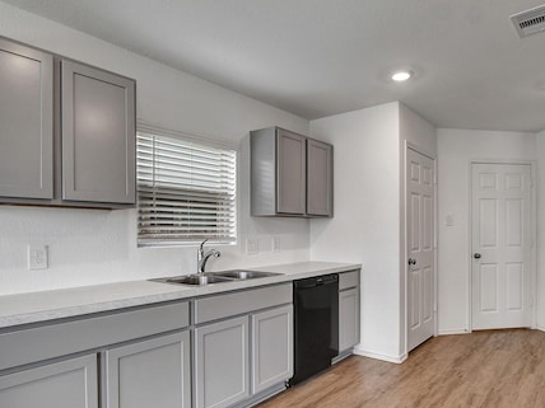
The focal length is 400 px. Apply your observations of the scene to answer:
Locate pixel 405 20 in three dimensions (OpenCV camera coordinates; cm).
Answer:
(74, -102, 221)

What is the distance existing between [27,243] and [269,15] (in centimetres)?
176

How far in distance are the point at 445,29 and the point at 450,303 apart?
3177mm

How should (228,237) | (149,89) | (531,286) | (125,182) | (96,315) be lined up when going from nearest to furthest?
(96,315), (125,182), (149,89), (228,237), (531,286)

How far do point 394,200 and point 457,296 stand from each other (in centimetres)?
172

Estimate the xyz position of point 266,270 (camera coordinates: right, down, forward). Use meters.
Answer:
(-0.04, 0.57, 3.43)

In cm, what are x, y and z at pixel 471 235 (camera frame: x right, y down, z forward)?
(232, 37, 446)

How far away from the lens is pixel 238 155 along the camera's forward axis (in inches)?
138

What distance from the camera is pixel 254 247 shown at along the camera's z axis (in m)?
3.55

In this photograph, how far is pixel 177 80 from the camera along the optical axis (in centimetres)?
303

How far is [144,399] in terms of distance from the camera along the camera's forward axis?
210 centimetres

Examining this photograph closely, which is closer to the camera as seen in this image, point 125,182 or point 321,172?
point 125,182

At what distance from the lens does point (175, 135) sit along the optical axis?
118 inches

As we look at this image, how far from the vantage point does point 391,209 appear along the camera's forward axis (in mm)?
3567

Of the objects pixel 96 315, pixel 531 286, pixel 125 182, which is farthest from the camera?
pixel 531 286

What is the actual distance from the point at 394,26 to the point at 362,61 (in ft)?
1.65

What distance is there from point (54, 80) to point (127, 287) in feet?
3.74

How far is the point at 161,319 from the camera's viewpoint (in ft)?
7.14

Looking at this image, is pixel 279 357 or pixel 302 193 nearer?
pixel 279 357

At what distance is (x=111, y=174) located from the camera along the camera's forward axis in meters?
2.32

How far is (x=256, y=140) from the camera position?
3500 mm

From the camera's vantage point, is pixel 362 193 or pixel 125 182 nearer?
pixel 125 182

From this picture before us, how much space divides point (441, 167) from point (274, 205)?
2.29m
